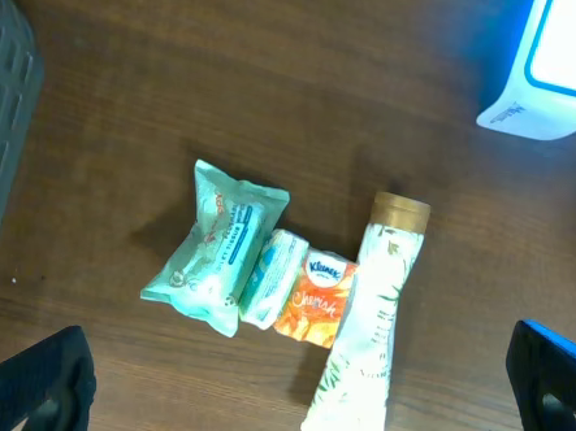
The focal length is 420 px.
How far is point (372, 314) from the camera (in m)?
0.342
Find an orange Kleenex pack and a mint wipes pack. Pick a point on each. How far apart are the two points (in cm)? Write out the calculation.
Orange Kleenex pack: at (315, 307), depth ≈ 34.7 cm
Mint wipes pack: at (199, 282), depth ≈ 31.9 cm
Gap in the image plane ≈ 9.2 cm
Depth gap = 34.7 − 31.9 = 2.8 cm
Straight-line distance = √(gap in the image plane² + depth gap²) = √(9.2² + 2.8²) = 9.6 cm
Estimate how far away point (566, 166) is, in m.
0.418
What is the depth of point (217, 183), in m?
0.344
